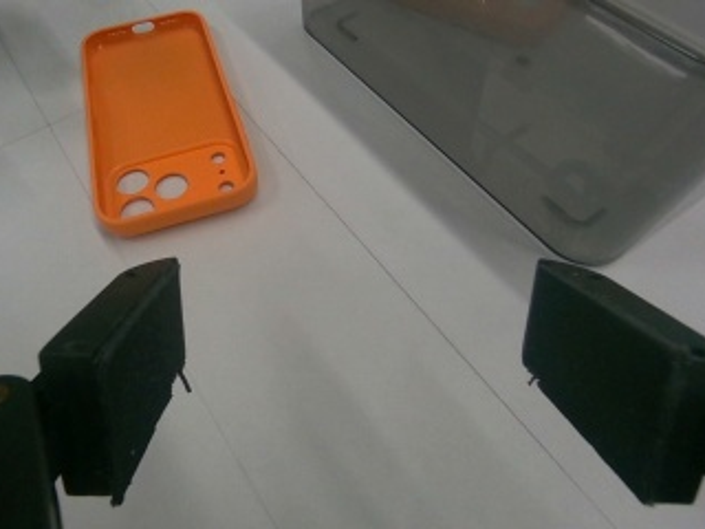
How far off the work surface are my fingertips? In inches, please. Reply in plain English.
The tool tip's height over the work surface is 3.3 inches.
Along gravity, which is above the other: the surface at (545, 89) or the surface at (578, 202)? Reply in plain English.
The one that's higher is the surface at (545, 89).
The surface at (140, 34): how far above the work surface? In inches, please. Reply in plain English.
Relative to the work surface, the height of the surface at (140, 34) is 0.0 inches.
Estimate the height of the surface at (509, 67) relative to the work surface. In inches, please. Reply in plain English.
Measured up from the work surface, the surface at (509, 67) is at 2.6 inches.
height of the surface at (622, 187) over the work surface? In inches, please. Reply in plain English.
The surface at (622, 187) is 2.0 inches above the work surface.
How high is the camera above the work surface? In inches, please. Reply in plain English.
The lens's height over the work surface is 7.3 inches.
